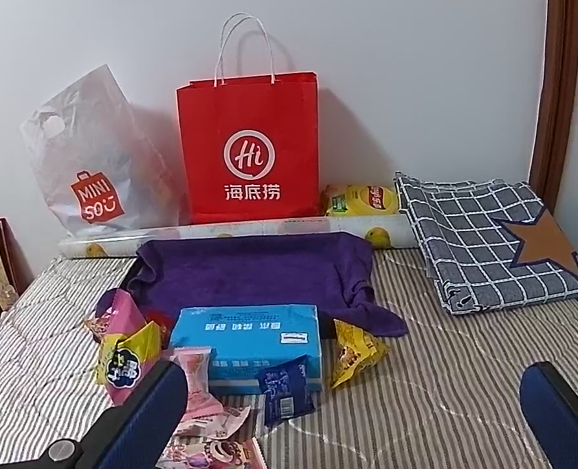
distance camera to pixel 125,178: 0.64 m.
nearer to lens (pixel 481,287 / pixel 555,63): Pixel 481,287.
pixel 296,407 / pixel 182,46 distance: 0.63 m.
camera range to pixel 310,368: 0.37 m.
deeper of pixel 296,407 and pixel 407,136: Pixel 407,136.
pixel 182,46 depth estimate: 0.66 m.
